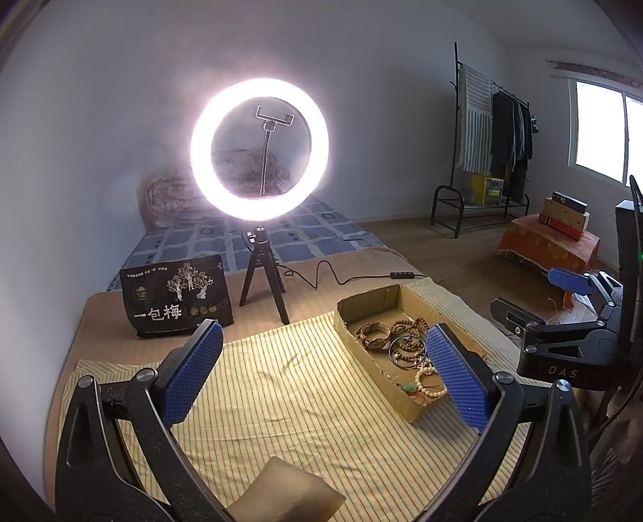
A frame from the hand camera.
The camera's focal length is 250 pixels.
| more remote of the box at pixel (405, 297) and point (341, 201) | Point (341, 201) |
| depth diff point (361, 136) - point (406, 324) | 127.1 cm |
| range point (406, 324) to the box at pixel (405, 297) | 6.1 cm |
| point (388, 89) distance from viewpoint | 163.3 cm |
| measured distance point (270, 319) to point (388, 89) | 195.2 cm |
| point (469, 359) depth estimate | 7.8 cm |
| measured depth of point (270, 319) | 52.0 cm |
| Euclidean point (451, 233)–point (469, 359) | 210.6 cm |
